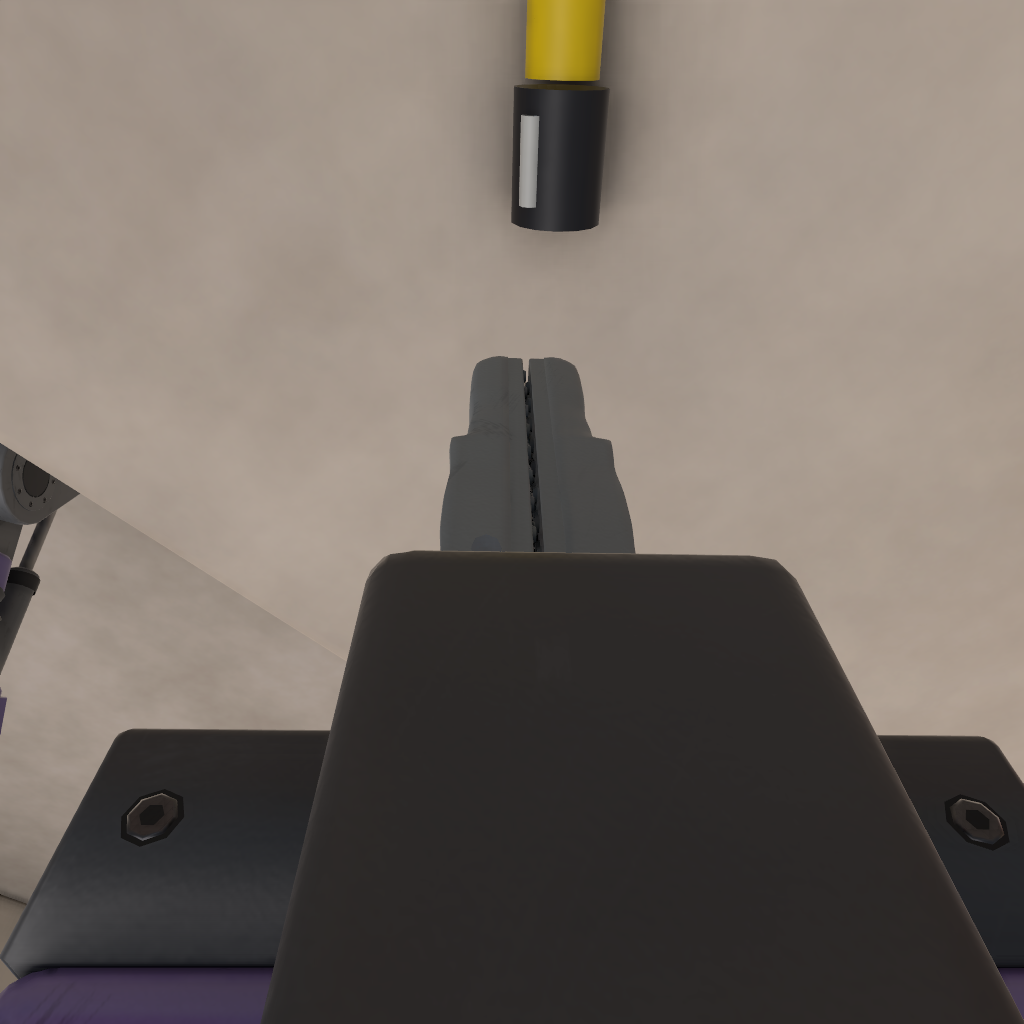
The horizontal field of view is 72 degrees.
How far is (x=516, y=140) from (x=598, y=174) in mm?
24

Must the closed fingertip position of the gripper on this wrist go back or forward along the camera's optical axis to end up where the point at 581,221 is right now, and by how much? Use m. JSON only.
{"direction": "forward", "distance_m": 0.032}

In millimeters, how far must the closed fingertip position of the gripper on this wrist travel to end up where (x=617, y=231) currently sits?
89

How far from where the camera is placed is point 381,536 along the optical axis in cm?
29.2

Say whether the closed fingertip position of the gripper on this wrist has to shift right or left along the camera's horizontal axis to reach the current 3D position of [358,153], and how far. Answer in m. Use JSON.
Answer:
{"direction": "left", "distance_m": 0.048}

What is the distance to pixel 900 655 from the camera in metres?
0.338

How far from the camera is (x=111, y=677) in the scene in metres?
1.441

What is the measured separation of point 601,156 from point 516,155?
23mm

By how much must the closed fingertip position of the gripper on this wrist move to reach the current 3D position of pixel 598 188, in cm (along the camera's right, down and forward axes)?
(2.1, -6.2, 3.2)

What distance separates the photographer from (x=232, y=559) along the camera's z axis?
298mm

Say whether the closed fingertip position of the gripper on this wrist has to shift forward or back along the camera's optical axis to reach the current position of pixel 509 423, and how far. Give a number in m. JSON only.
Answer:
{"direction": "back", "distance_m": 0.031}

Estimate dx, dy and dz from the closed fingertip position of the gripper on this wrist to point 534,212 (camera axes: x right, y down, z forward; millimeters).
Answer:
(3, -55, 31)

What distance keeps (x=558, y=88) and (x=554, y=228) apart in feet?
0.111

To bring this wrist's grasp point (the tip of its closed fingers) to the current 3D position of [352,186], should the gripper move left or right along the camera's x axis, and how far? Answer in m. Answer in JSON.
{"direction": "left", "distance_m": 0.051}

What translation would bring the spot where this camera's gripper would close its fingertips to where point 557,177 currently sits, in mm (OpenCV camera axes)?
(9, -61, 24)

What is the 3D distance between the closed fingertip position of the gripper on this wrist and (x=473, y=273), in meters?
0.083

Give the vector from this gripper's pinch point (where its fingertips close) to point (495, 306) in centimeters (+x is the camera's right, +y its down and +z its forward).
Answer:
(-0.8, -4.0, 7.1)

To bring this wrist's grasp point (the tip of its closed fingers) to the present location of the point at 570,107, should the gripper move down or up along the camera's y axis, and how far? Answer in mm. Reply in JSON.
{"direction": "up", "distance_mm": 75}

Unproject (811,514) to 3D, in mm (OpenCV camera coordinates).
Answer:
(122, 1, 289)

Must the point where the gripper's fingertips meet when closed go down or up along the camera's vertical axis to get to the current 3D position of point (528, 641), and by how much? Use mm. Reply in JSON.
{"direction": "down", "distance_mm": 37}
